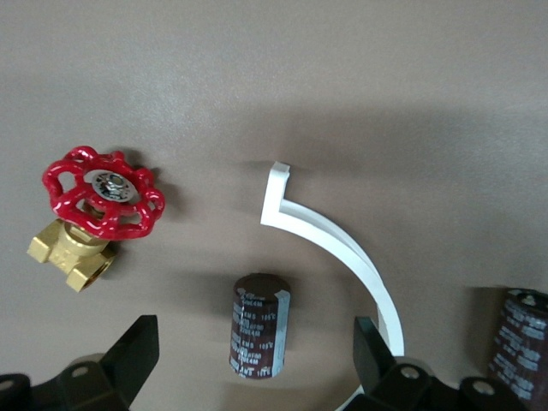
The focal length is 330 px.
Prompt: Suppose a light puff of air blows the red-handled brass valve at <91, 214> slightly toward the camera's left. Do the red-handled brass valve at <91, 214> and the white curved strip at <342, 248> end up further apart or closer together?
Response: Further apart.

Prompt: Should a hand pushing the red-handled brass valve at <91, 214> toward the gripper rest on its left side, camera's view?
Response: Yes.

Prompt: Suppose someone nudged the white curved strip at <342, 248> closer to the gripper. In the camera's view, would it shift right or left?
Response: Left.

